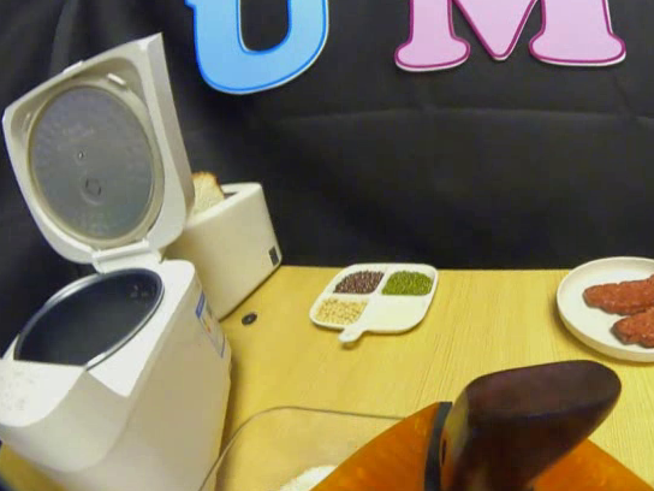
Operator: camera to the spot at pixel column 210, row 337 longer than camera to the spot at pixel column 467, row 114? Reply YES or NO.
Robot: NO
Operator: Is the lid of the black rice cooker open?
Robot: The lid is open, but the rice cooker is white rather than black.
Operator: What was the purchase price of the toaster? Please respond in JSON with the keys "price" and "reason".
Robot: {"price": null, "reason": "The purchase price of the toaster cannot be determined from the photo."}
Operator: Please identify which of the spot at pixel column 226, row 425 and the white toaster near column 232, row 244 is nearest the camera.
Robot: spot at pixel column 226, row 425
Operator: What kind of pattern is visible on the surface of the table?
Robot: The table has a light wood-grain pattern.
